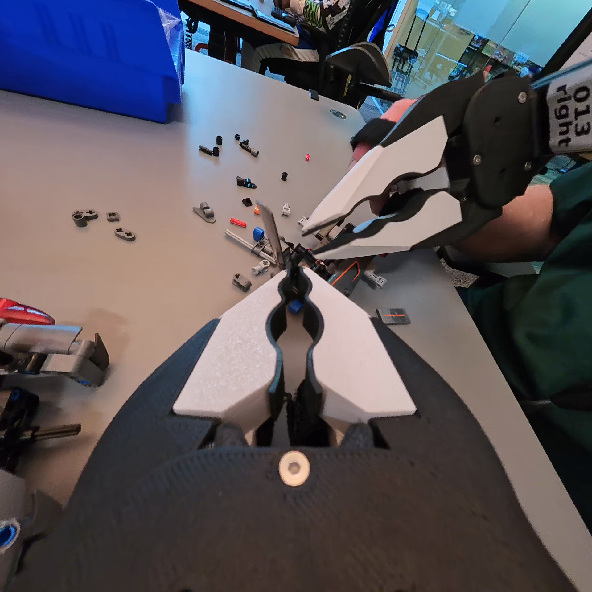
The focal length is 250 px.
Quick one: depth of the spot at pixel <581, 395>?
(A) 0.118 metres
(B) 0.213 metres
B
I want to know how far the spot at pixel <310, 52> is from the camera.
(A) 0.724 metres
(B) 1.445 metres
(C) 1.023 metres
B
Distance from camera to the spot at pixel <341, 230>: does it exceed 0.3 metres?
(A) Yes
(B) No
B
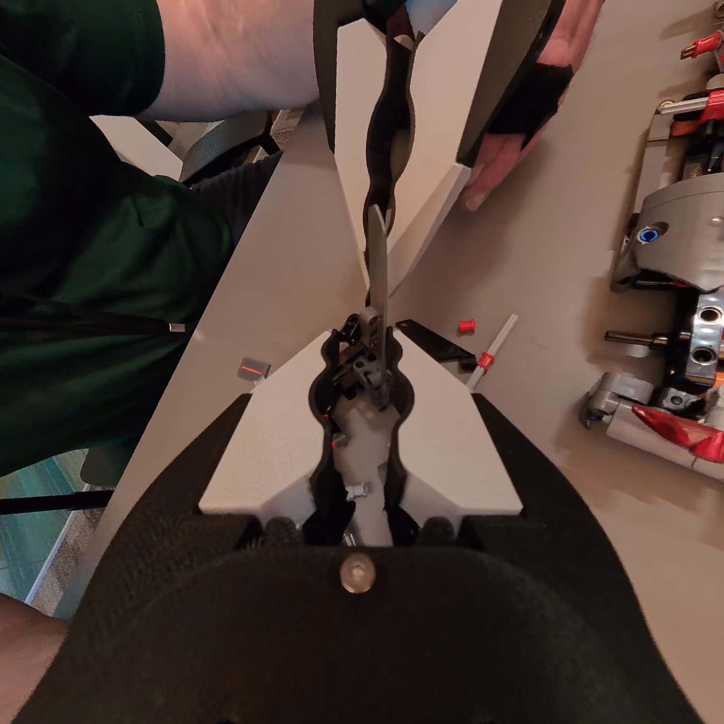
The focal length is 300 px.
Quick one: depth of the spot at pixel <333, 332>?
(A) 0.206 metres
(B) 0.051 metres
(C) 0.081 metres
(D) 0.129 metres
D
I want to know how far the spot at pixel <430, 406> is from the camera.
(A) 0.156 metres
(B) 0.089 metres
B
Distance from camera to the spot at pixel <424, 54>: does it exceed 0.2 metres?
(A) Yes
(B) No
B
